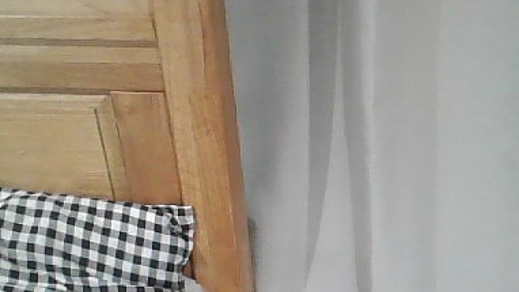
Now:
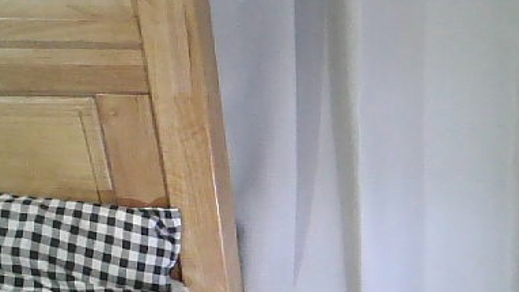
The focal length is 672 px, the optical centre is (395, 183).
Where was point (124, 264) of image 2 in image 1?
[137, 260]
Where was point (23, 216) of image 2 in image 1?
[38, 212]
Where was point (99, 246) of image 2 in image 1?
[113, 243]
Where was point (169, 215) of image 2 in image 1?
[182, 212]
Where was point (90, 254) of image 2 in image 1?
[104, 251]
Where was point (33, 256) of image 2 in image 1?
[47, 251]
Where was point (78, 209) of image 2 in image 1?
[92, 206]
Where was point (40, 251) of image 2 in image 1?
[54, 247]
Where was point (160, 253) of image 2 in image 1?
[173, 250]
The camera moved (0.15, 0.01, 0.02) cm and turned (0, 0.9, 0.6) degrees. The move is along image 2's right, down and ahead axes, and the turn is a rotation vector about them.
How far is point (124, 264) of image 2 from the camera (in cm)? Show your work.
Match in image 1: (137, 260)
Lens distortion: small
Without the rotation = (137, 260) rotated by (0, -0.9, -0.6) degrees = (126, 263)
Parallax in x = 126 − 124 = 2 px, too small to triangulate
Depth ≈ 79.9 cm
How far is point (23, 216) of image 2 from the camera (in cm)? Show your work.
Match in image 1: (38, 212)
Lens distortion: small
Without the rotation = (38, 212) rotated by (0, -0.9, -0.6) degrees = (25, 216)
Parallax in x = 25 − 23 = 2 px, too small to triangulate
Depth ≈ 79.0 cm
